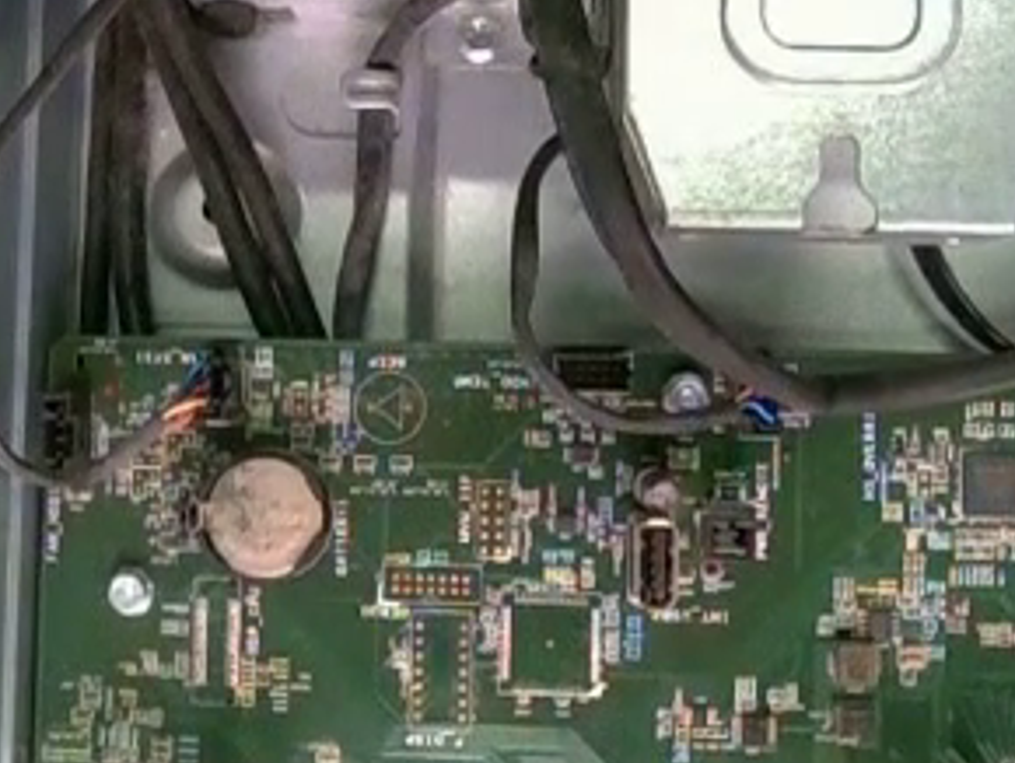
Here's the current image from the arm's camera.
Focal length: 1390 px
<question>Suppose a robot drags the round coin battery at pixel (260,509) a little to the right. Relative to the image, is that toward the centre or away from the centre?</question>
<answer>toward the centre</answer>
<question>Would lifting the round coin battery at pixel (260,509) straight up in the picture leave it on the left side of the image?</question>
<answer>yes</answer>
